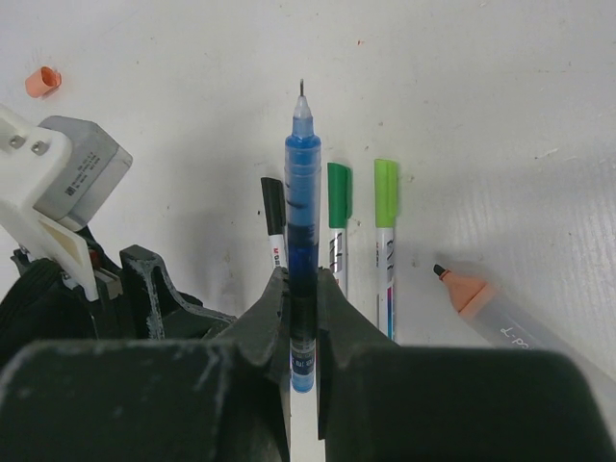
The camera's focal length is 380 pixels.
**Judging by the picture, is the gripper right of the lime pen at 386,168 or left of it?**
left

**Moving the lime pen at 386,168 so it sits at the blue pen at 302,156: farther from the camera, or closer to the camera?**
closer

